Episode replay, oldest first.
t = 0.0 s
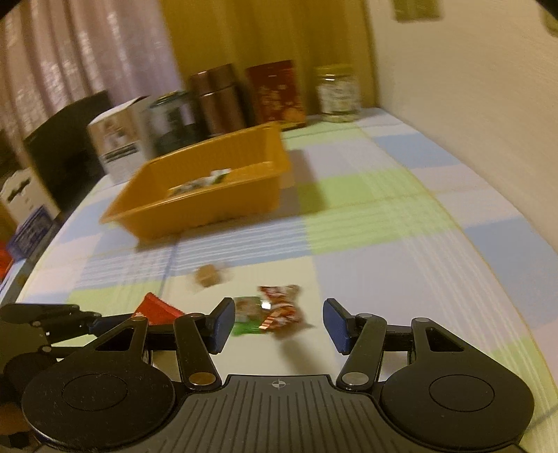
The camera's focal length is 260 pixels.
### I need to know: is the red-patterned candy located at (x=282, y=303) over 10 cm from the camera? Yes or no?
yes

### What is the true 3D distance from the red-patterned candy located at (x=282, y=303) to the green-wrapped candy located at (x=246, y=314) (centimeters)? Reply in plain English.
Estimated: 3.2 cm.

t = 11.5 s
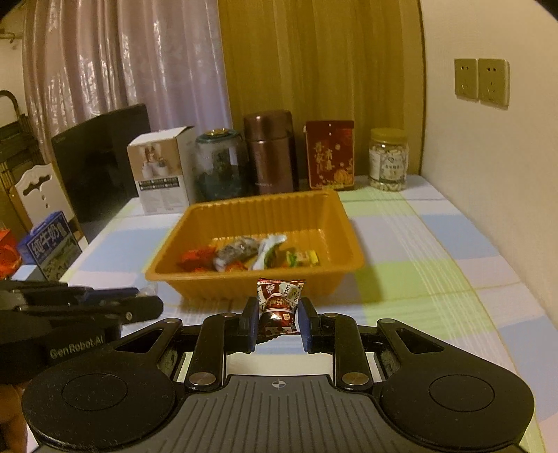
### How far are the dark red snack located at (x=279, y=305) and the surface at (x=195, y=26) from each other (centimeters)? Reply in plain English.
Somewhere around 158.9 cm.

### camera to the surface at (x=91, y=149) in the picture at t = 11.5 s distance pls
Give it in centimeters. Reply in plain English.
Looks like 67.8 cm.

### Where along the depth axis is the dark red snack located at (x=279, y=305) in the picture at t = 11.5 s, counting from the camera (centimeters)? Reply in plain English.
Roughly 14.0 cm from the viewpoint.

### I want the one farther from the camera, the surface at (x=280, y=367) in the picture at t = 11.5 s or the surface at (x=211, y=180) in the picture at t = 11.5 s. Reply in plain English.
The surface at (x=211, y=180) in the picture at t = 11.5 s, I'd say.

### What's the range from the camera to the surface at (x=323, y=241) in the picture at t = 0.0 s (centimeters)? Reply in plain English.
Approximately 27.9 cm.

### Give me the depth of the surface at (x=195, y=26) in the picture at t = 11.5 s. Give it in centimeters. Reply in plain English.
I'd say 102.8 cm.

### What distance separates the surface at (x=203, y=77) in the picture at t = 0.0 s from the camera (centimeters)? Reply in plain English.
Maybe 47.9 cm.

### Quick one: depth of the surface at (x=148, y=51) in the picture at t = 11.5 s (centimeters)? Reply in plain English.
It's roughly 110.9 cm from the lens.

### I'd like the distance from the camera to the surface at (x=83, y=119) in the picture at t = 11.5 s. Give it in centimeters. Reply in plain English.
Somewhere near 127.4 cm.

